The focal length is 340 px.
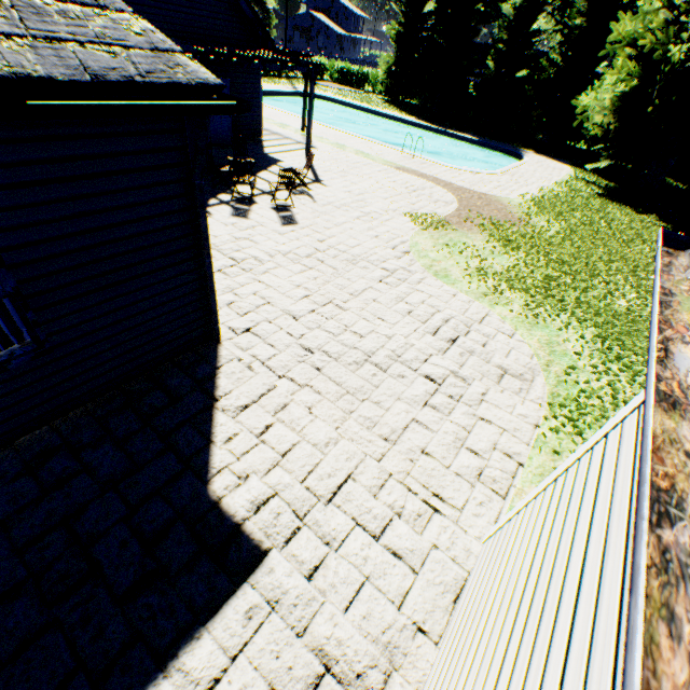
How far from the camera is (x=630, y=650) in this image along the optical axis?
593 millimetres

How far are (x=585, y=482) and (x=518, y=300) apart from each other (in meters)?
6.73

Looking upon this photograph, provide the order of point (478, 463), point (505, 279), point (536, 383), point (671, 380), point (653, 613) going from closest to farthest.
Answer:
point (653, 613), point (671, 380), point (478, 463), point (536, 383), point (505, 279)

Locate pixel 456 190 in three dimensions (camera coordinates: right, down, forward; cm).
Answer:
(467, -648, 1445)

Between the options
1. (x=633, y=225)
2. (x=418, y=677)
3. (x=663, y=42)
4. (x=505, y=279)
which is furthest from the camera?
(x=663, y=42)

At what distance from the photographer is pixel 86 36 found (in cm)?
285

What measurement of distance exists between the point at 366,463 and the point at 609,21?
35.3m

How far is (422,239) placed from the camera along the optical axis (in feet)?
33.1

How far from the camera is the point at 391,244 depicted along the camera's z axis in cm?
954

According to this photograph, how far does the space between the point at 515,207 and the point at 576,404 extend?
10.7 metres

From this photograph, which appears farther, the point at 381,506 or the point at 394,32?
the point at 394,32

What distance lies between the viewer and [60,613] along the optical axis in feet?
9.75

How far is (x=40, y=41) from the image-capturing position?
2.62m

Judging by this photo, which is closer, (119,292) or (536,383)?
(119,292)

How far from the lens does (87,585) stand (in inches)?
123

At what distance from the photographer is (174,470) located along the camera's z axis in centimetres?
403

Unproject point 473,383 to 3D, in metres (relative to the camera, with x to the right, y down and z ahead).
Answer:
(2.20, 0.65, 5.88)

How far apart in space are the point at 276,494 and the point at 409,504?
1582 millimetres

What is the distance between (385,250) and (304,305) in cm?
348

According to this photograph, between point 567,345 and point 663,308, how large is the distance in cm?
620

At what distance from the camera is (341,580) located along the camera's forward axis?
3.46 meters

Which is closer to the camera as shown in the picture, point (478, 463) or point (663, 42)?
point (478, 463)

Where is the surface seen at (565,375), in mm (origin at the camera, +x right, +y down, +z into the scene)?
(4099, 571, 6414)
